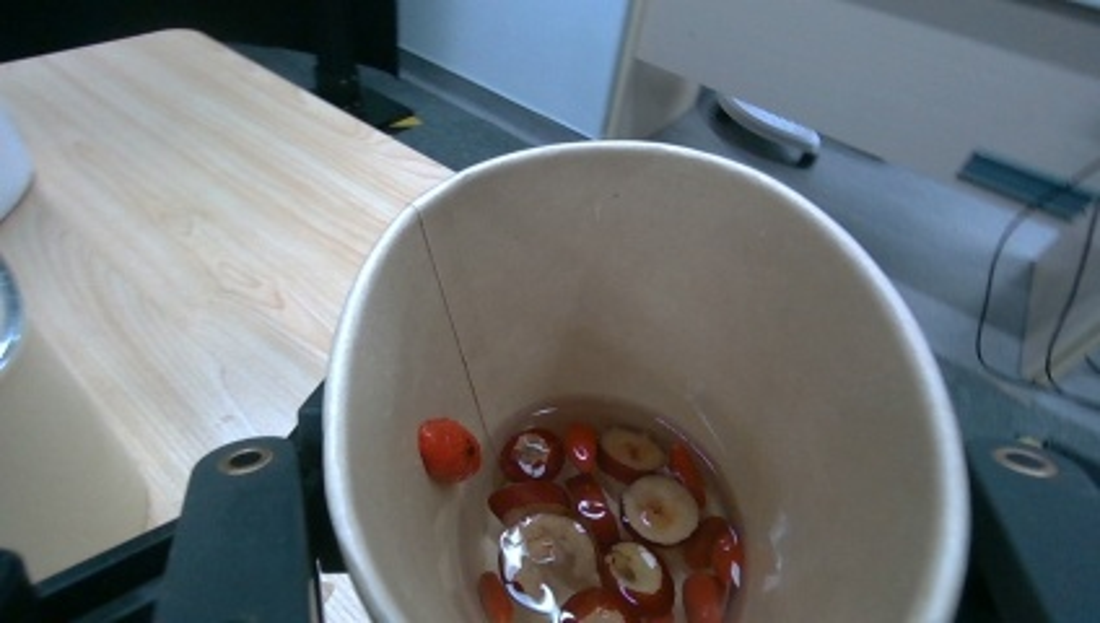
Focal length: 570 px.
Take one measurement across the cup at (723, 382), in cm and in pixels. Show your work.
Actual span ~ 7.4 cm
Opposite edges: (328, 382), (943, 382)
Apparent span = 943 - 328 = 615 px
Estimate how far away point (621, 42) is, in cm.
139.3
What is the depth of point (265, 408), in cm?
29.4
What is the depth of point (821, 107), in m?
1.215
